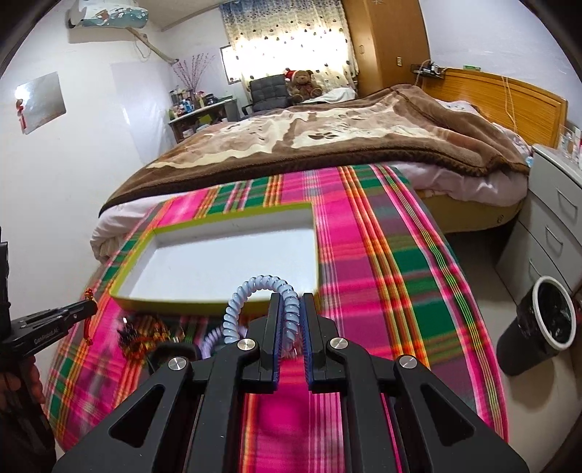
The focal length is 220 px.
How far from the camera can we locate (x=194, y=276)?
0.274 meters

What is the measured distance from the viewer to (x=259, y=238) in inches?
12.03

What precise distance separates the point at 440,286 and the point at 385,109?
147.5 centimetres

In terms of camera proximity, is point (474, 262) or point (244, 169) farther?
point (474, 262)

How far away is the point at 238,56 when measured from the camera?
6.168 ft

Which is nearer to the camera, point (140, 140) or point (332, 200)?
point (332, 200)

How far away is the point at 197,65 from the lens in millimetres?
1907

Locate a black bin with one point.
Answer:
(537,327)

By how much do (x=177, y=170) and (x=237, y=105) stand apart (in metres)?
2.001

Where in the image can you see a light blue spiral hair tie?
(253,287)

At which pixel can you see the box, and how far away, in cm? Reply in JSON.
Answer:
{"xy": [233, 262], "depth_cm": 27.9}

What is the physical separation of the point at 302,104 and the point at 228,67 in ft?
3.558

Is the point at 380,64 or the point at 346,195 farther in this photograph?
the point at 380,64

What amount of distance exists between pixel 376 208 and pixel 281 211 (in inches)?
5.45

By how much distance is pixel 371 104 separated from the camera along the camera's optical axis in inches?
53.29

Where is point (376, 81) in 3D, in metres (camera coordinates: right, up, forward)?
(0.778, 1.455, 1.501)

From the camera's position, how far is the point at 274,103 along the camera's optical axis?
2.074 metres

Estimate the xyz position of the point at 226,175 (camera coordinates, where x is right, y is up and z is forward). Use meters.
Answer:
(-0.177, 0.193, 0.591)

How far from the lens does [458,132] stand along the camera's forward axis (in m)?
0.624

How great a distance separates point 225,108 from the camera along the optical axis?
6.732 feet
